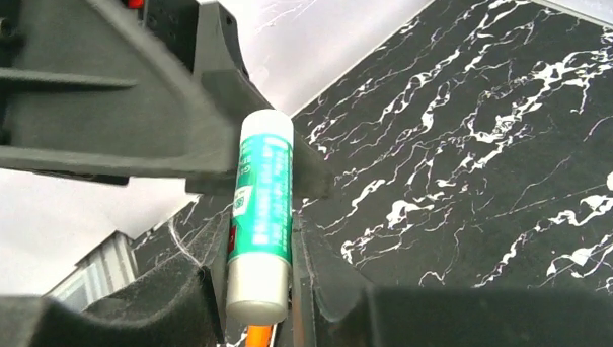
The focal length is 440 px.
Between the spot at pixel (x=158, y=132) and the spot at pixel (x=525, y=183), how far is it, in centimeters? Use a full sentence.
The actual distance between the spot at pixel (x=525, y=183) and the spot at pixel (x=158, y=132) is close to 47.5 cm.
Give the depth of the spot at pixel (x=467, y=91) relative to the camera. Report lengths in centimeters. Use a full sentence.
Along the camera's viewing axis, the spot at pixel (x=467, y=91) is 59.5 cm out.
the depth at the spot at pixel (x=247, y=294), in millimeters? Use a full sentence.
The spot at pixel (x=247, y=294) has a depth from the camera of 116 mm.
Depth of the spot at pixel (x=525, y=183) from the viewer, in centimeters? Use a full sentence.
The z-distance from the camera to the spot at pixel (x=525, y=183) is 49.5 cm.
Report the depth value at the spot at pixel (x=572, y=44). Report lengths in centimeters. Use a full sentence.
From the viewpoint of this photo, the spot at pixel (x=572, y=44) is 56.7 cm away.
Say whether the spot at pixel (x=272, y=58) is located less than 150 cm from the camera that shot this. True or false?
True
